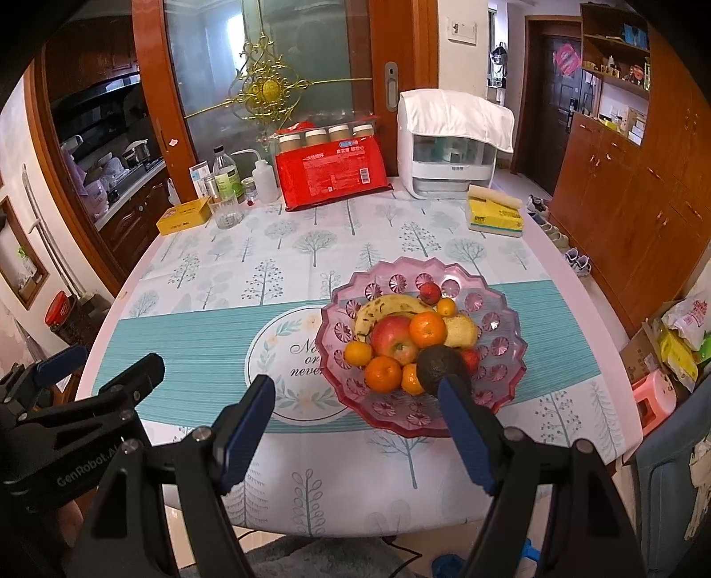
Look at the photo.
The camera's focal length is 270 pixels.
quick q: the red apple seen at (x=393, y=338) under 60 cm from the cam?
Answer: Yes.
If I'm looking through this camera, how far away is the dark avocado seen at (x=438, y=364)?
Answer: 28.2 cm, roughly.
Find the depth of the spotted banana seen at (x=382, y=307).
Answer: I'd estimate 38.1 cm.
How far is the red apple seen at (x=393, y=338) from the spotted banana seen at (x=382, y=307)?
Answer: About 5.6 cm, straight-line.
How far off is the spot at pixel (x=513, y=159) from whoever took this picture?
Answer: The camera is 258.9 cm from the spot at pixel (x=513, y=159).
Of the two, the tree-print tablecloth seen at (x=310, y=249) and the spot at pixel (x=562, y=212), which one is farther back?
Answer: The spot at pixel (x=562, y=212) is farther.
